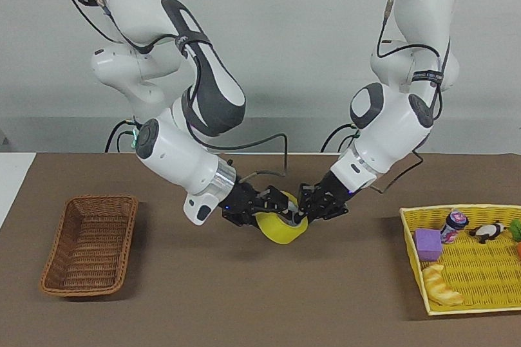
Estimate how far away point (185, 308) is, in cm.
93.8
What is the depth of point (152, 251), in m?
1.029
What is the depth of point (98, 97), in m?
1.804
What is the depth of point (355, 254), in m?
1.034
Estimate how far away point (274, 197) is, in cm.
78.3
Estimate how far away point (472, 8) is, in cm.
150.7
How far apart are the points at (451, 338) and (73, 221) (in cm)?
97.5
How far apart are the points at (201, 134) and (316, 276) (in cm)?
47.4
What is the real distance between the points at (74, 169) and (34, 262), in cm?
33.1
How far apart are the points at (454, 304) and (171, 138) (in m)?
0.727
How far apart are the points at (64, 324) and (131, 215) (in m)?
0.308
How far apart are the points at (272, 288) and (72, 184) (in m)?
0.675
